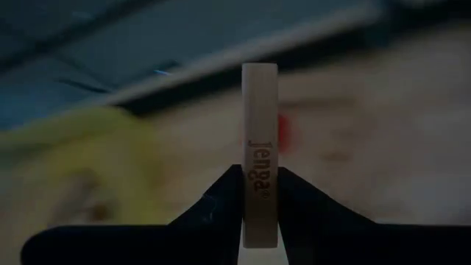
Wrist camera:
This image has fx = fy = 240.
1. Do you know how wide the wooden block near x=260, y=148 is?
Roughly 13 millimetres.
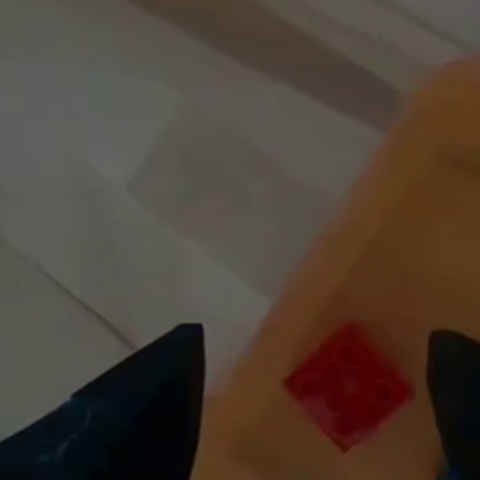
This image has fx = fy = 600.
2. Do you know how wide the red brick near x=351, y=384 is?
Roughly 34 millimetres.
